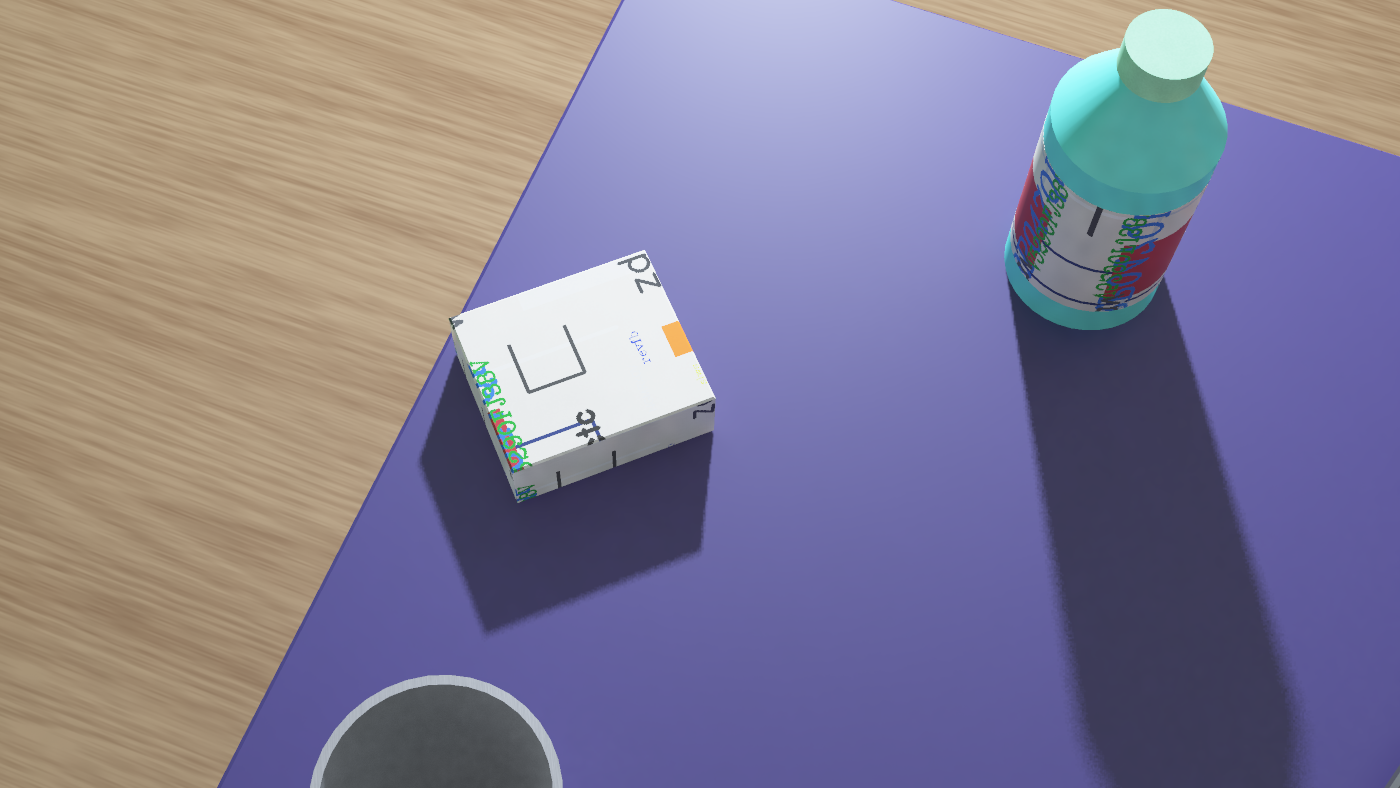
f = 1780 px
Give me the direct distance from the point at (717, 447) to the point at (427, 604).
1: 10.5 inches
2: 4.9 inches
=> 2
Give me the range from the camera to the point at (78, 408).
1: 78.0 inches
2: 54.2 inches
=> 2
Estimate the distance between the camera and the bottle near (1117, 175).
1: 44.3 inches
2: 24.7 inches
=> 2
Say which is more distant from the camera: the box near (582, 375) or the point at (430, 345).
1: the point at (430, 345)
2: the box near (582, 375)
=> 1
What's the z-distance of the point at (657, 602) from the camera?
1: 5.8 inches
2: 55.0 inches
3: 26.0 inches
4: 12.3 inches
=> 3
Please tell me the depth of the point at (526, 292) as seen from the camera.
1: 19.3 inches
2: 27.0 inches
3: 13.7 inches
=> 2
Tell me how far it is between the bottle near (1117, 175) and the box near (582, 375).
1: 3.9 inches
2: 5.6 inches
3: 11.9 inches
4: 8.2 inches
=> 4
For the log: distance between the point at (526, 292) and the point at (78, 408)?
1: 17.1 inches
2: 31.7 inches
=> 2
